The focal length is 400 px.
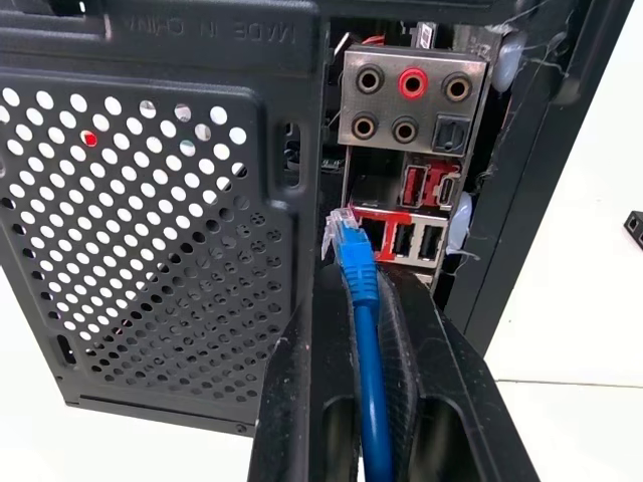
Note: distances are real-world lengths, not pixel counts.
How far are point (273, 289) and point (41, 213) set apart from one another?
0.09 m

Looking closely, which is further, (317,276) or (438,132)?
(438,132)

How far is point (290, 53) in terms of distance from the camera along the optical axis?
0.337ft

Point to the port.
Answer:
[374, 233]

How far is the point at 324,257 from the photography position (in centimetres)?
13.6

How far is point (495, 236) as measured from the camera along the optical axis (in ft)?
0.41

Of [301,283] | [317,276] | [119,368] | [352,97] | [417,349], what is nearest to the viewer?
[417,349]

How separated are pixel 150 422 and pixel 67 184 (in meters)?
0.13

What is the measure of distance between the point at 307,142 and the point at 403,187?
1.30 inches

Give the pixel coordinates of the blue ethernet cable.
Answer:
(360, 286)

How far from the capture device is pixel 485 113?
4.35 inches

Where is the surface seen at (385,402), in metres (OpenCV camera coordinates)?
(0.012, 0.028, 0.069)

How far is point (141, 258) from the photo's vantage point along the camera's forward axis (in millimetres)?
145

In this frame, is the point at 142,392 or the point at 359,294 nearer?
the point at 359,294

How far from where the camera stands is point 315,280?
84 mm

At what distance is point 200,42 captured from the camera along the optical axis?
103 mm

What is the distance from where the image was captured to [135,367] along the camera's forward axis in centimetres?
18.0

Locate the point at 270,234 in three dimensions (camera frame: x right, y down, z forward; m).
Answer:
(-0.015, -0.002, 0.134)

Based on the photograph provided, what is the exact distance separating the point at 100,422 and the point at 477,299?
0.635ft
